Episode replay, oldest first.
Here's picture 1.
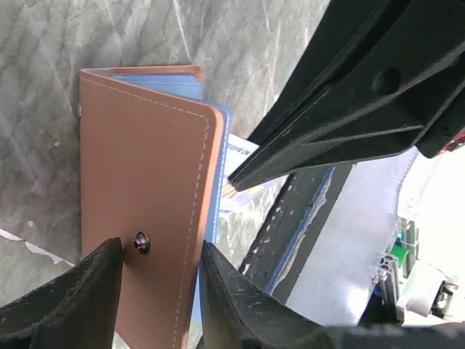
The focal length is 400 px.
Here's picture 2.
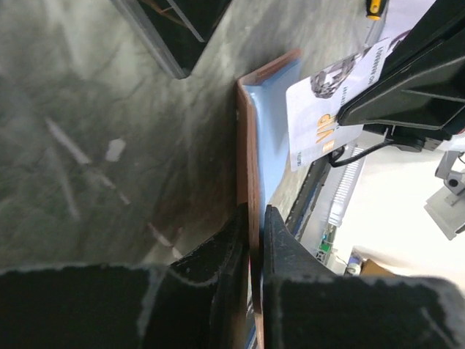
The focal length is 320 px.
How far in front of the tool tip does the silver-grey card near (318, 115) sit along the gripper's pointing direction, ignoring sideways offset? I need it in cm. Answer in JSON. {"value_cm": 4.7}
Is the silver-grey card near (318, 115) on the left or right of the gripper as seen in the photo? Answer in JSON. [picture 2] {"value": "right"}
